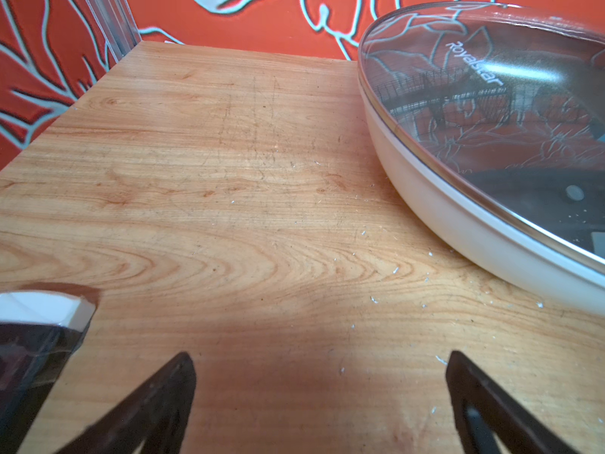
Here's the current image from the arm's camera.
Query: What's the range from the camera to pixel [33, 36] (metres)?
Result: Estimated at 0.296m.
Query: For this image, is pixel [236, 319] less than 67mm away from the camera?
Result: Nope
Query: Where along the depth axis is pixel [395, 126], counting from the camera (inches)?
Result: 5.0in, roughly.
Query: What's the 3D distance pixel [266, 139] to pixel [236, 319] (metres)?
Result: It's about 0.171m.
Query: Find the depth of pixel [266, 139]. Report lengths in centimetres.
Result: Approximately 26.4cm.
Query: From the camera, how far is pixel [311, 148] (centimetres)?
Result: Around 25.8cm.
